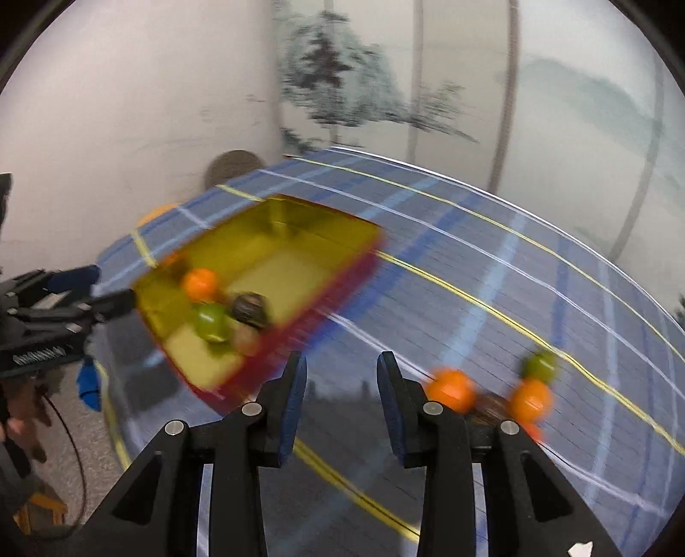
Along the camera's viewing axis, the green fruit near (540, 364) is 17 centimetres out.
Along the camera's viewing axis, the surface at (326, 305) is 22 centimetres out.
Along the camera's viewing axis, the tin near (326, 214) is 31 centimetres out.
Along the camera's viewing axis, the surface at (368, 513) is 13 centimetres out.
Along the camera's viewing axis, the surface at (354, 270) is 24 centimetres out.
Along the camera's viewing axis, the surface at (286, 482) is 14 centimetres out.
